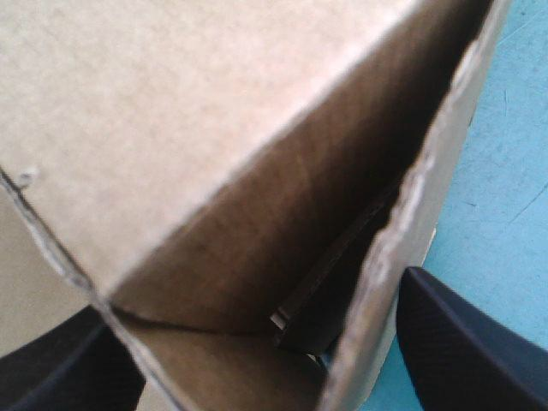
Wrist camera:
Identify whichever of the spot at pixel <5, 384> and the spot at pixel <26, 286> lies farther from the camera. the spot at pixel <26, 286>
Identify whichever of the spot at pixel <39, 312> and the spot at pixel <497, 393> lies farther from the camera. the spot at pixel <39, 312>
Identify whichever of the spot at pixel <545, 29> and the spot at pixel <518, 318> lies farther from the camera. the spot at pixel <545, 29>
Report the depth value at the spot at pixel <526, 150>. approximately 0.232 m
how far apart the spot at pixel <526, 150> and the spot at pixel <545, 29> approximately 0.076 m
